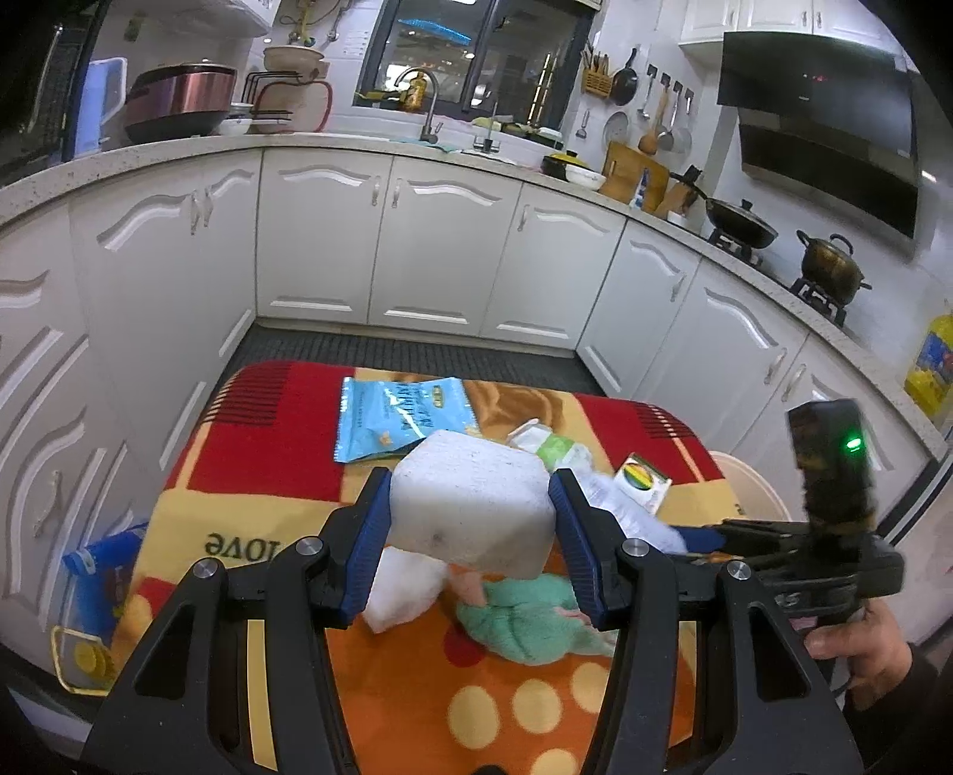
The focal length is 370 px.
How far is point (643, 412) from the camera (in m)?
0.45
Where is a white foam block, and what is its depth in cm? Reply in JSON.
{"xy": [468, 501], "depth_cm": 10.9}
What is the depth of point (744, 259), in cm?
82.0
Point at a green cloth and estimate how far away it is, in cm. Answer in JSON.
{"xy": [521, 625], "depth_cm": 16.7}
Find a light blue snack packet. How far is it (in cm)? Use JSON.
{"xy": [385, 418], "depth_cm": 28.0}
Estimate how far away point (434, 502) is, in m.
0.11
